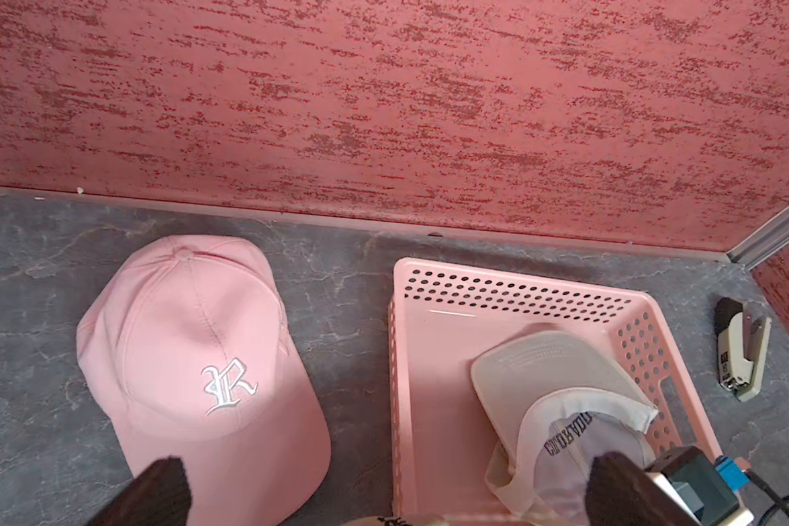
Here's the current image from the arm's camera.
**Question:** How far off are the gripper fingertips from the pink cap at pixel (200, 365)? Report lengths in mm.
**Answer:** My estimate: 313mm.

